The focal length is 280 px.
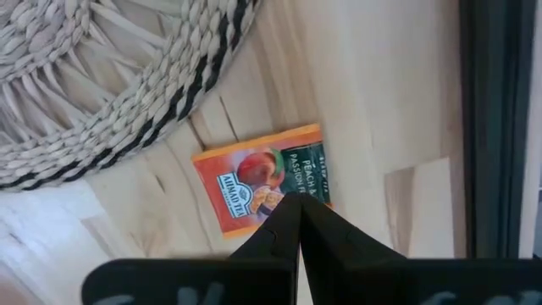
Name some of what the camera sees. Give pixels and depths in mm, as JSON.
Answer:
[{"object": "orange sachet", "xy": [257, 183], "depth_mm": 163}, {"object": "black frame rail", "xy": [500, 127], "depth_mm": 141}]

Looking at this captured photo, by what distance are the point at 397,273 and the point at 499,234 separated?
0.184 metres

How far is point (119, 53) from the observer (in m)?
0.132

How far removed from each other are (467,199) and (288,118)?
12.3 centimetres

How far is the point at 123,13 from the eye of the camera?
12.4 centimetres

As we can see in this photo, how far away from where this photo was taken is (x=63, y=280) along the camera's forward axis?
0.200 metres

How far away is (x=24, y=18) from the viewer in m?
0.125

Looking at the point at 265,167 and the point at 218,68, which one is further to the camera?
the point at 265,167

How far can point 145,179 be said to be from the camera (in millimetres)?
165

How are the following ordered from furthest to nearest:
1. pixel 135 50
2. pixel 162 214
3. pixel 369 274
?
pixel 162 214, pixel 135 50, pixel 369 274

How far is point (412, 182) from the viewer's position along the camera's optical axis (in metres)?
0.165

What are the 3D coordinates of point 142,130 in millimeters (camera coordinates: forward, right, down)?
(148, -69, -12)

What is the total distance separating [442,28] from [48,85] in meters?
0.196

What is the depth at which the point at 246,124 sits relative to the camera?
15.1 centimetres

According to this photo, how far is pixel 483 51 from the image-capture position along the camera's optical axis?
0.424ft

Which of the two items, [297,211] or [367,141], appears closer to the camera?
[297,211]

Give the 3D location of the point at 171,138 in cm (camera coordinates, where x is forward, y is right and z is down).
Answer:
(15.4, -5.6, -0.8)

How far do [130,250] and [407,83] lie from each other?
0.660 ft
